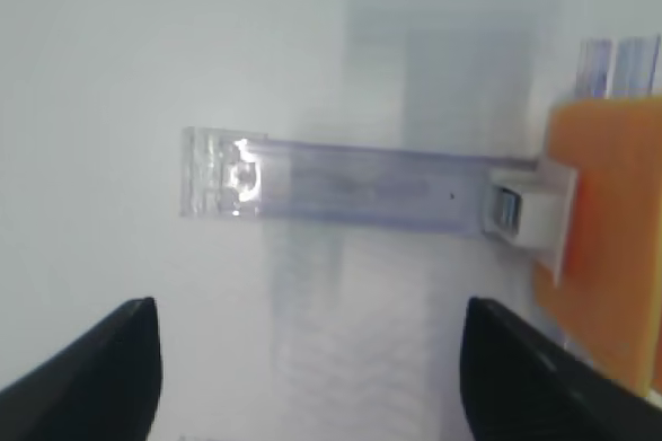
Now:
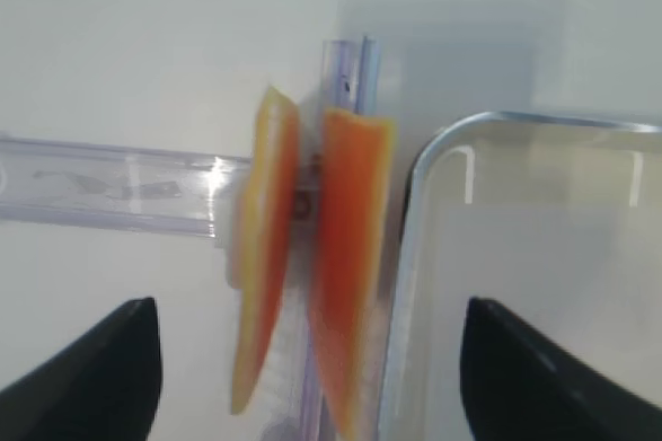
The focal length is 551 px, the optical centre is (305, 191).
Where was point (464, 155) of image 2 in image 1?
out of view
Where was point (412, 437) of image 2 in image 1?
hidden
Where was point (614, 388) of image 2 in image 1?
on the gripper
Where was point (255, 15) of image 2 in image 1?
[518, 18]
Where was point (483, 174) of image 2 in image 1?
out of view
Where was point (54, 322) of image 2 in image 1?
[303, 313]
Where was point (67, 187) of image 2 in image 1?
[322, 187]
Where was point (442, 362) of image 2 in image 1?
out of view
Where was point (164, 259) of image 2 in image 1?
[411, 254]
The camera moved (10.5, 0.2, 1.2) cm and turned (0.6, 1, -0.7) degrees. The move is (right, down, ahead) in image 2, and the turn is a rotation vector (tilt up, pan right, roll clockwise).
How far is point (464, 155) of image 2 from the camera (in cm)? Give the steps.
In image 1: out of view, so can't triangulate
Depth by eye ≈ 23.0 cm
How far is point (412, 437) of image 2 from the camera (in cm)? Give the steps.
In image 1: hidden, so can't triangulate
Depth by eye ≈ 25.1 cm
